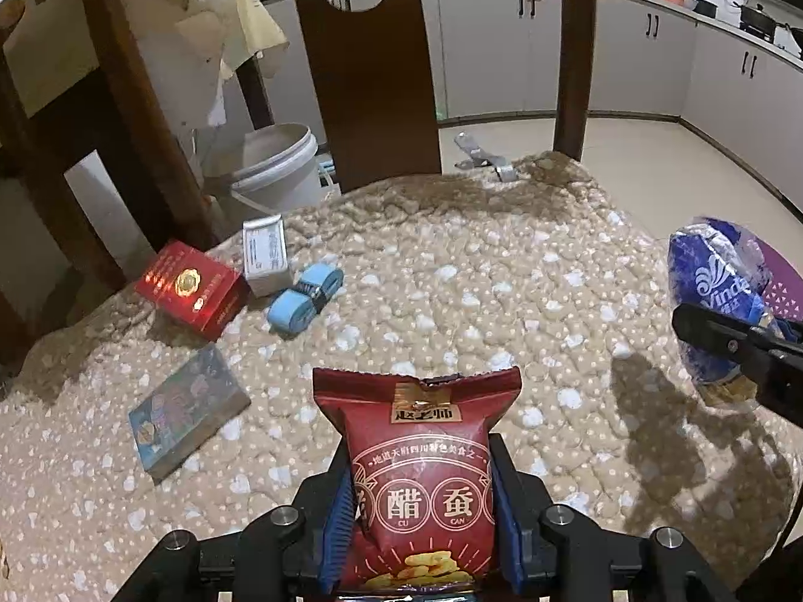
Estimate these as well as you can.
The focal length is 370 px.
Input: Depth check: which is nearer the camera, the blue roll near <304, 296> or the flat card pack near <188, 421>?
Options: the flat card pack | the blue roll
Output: the flat card pack
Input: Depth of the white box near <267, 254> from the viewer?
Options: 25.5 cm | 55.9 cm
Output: 25.5 cm
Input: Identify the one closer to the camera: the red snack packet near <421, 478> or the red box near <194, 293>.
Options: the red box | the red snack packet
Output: the red snack packet
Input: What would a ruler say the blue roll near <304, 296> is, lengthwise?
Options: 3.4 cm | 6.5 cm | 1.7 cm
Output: 6.5 cm
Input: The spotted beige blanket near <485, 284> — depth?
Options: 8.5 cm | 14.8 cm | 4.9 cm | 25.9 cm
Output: 25.9 cm
